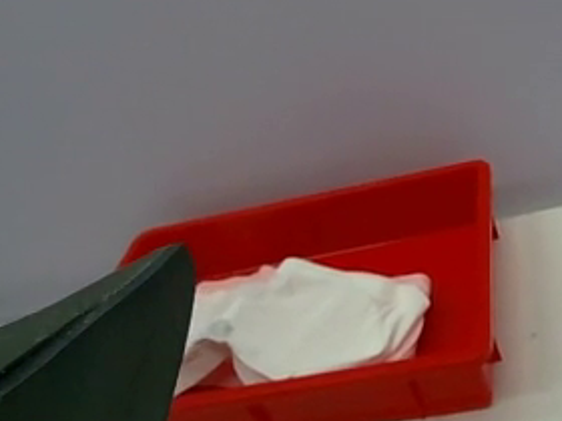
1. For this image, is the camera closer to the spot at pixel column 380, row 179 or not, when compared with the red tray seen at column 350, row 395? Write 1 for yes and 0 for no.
0
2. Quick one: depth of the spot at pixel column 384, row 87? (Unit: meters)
0.834 meters
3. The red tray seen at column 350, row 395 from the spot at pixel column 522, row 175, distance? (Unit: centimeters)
34.0 centimeters
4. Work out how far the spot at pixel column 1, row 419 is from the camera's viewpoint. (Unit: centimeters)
9.2 centimeters
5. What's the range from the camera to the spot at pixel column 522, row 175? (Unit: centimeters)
85.8 centimeters
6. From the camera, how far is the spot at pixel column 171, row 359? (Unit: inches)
5.7 inches
